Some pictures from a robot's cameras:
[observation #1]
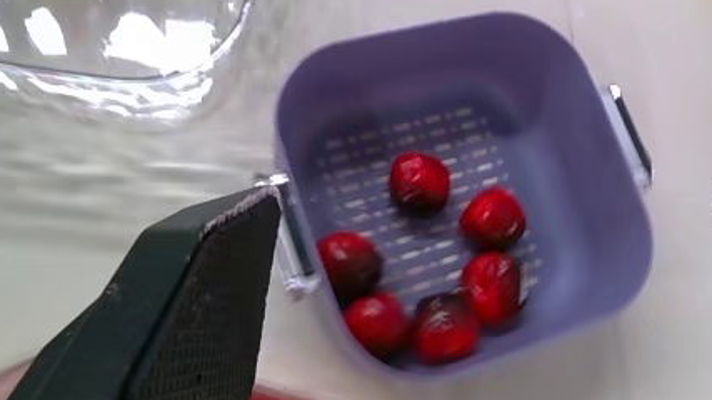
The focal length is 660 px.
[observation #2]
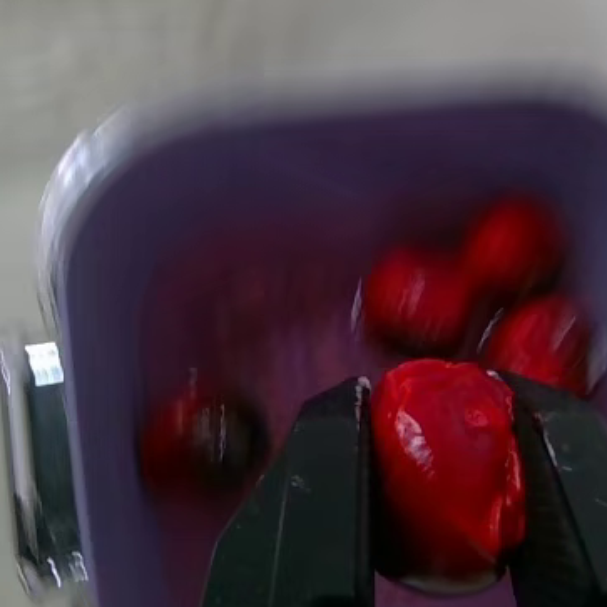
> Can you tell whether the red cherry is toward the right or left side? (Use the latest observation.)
right
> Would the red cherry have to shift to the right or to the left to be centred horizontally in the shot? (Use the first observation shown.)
left
